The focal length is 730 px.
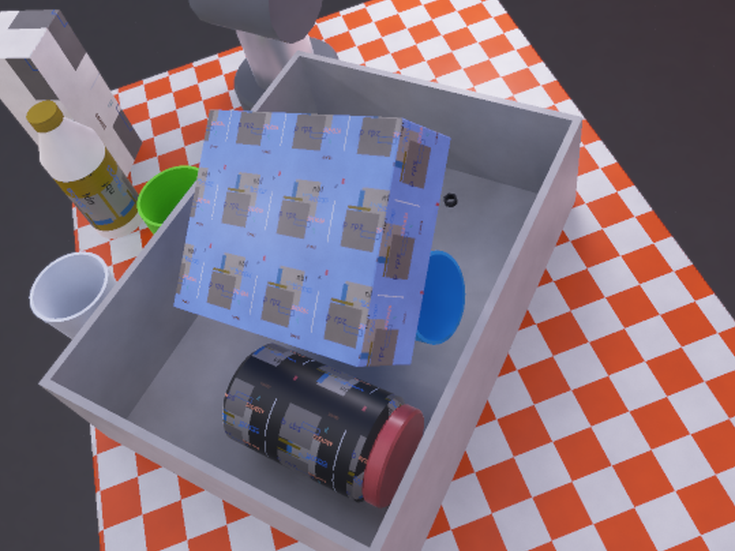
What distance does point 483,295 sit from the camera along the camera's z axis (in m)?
0.685

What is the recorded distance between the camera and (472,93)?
665mm

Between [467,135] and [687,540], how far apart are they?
39.7cm

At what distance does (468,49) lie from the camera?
870 millimetres

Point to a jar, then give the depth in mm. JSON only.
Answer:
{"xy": [322, 423], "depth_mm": 556}

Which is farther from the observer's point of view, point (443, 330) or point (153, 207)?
point (153, 207)

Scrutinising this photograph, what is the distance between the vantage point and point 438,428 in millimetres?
508

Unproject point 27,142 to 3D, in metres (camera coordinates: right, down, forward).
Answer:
(-0.974, -0.382, 2.085)

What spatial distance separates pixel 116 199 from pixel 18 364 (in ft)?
3.580

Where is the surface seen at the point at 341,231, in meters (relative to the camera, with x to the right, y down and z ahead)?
(-0.017, -0.030, 0.484)

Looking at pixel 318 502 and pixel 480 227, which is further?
pixel 480 227

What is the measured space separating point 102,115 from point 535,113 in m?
0.470

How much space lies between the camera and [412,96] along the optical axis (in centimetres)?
70.3

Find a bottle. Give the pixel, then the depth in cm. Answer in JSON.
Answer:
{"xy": [85, 171], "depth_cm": 71.9}

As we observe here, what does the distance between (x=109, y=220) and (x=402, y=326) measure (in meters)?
0.422

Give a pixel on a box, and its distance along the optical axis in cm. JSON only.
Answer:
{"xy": [315, 231], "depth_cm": 49.9}

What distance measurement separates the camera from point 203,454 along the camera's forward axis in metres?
0.651

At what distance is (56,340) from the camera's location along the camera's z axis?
1.698 m

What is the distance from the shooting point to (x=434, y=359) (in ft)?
2.165
